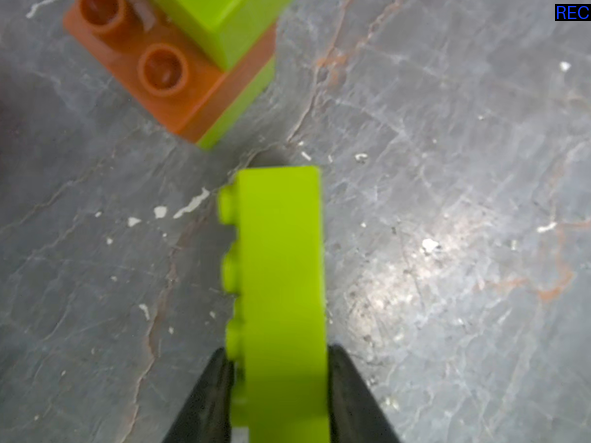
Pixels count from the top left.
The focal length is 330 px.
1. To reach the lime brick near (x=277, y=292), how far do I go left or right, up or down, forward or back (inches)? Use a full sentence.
To bring the fingertips to the lime brick near (x=277, y=292), the gripper must move 0.0 inches to the right, 1.2 inches up and 0.0 inches back.
